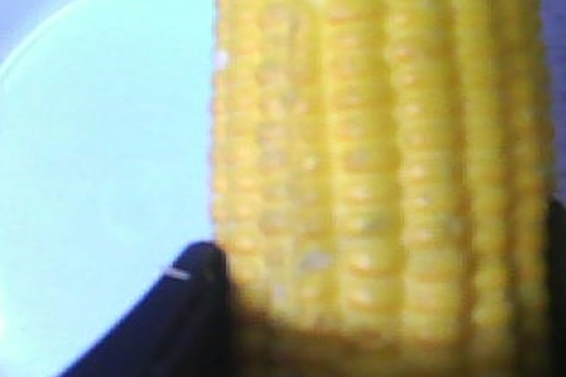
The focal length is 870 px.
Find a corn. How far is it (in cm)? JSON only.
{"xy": [383, 153], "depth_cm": 9.8}
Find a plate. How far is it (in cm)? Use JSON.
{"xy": [43, 185], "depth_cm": 30.8}
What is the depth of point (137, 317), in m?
0.093
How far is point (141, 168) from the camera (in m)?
0.295
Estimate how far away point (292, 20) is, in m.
0.105
